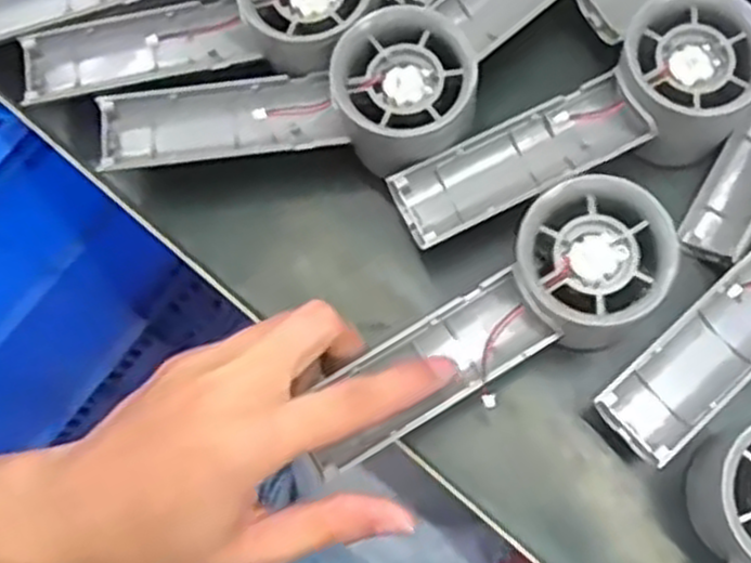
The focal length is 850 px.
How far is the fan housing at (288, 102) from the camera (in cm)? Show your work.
Edges: (104, 171), (469, 52)
Actual span ≈ 15.7 cm
Apparent span = √((469 − 104)² + (171 − 52)²) = 384 px
Depth = focal length × actual span ÷ apparent span = 850 × 15.7 ÷ 384 = 34.8 cm
